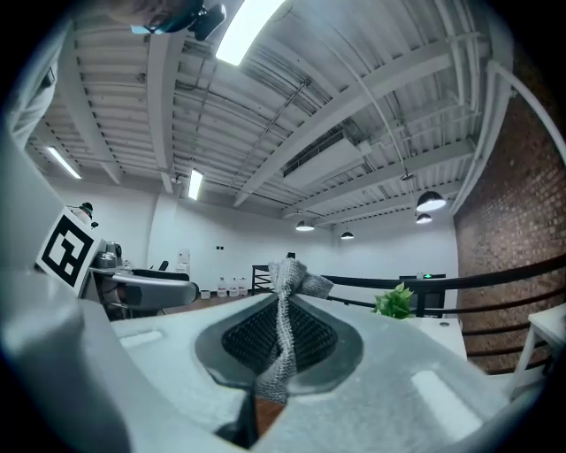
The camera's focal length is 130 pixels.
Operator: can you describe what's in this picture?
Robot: a fisheye view from a gripper holding a bunched grey knitted cloth in a big white room with exposed ceiling beams, hanging lamps and a brick wall.
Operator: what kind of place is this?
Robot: an indoor workspace, maybe an office or lab
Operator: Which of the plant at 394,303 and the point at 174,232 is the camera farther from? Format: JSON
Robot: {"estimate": "point at 174,232"}
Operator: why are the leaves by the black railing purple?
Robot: they're actually green
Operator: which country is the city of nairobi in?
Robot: nairobi is in kenya.
